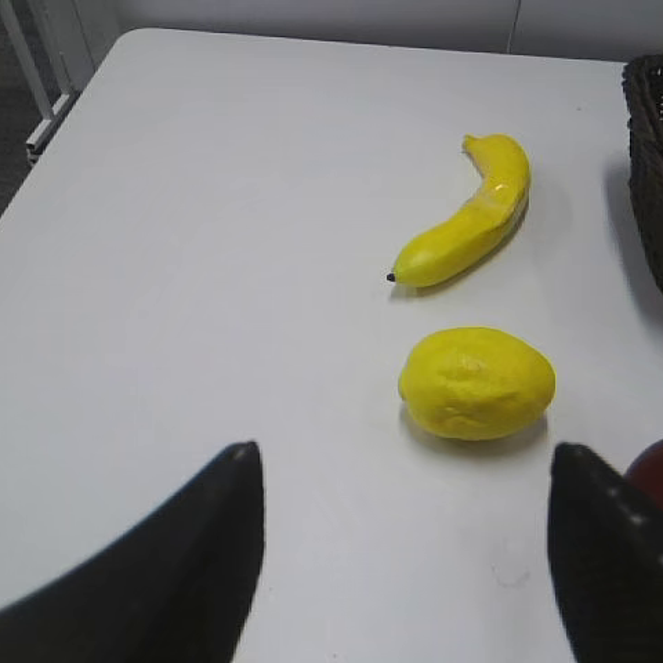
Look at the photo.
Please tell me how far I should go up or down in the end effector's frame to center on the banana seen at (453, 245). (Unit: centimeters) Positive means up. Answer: -4.4
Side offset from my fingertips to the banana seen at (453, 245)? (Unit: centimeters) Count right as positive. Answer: 3.5
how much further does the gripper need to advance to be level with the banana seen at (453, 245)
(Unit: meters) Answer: 0.337
